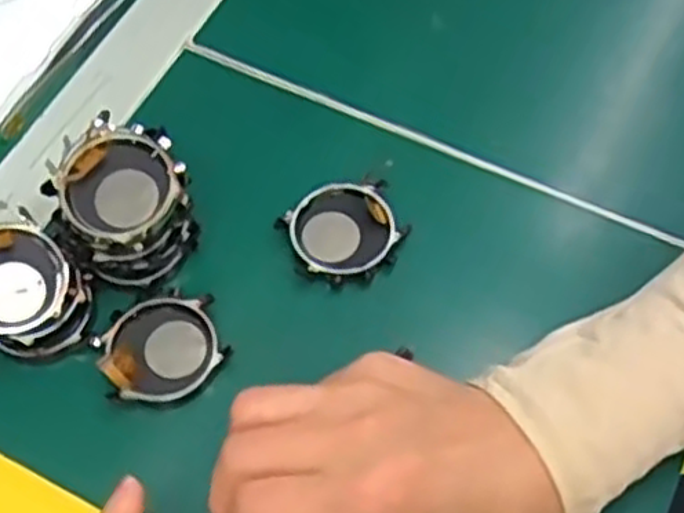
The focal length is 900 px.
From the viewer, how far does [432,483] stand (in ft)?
0.910

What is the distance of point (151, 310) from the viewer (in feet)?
1.210

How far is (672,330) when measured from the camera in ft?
1.032

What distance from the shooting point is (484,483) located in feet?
0.943

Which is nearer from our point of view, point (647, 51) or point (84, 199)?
point (84, 199)

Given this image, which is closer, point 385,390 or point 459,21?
point 385,390

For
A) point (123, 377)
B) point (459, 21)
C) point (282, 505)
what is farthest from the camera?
point (459, 21)

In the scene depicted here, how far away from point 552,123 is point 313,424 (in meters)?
0.226

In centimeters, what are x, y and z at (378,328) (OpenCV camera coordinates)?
(1.9, 3.8, 47.3)

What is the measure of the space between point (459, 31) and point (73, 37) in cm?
19.9

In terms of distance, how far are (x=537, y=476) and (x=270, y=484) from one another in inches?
3.38

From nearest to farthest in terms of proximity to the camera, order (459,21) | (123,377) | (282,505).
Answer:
(282,505)
(123,377)
(459,21)

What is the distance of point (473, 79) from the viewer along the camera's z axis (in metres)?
0.447

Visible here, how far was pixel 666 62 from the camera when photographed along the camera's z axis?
1.456 feet

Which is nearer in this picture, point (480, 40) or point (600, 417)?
point (600, 417)

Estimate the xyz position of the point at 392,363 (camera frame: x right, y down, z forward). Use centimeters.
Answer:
(1.7, 3.7, 31.3)

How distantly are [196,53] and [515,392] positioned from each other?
240mm

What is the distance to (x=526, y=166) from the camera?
462mm

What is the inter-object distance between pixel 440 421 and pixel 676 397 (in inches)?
3.14

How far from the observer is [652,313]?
1.070 feet

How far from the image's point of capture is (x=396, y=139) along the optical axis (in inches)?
16.57

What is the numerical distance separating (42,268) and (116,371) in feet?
0.190

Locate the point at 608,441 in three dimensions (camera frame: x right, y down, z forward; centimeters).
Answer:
(8.8, 6.1, 30.0)
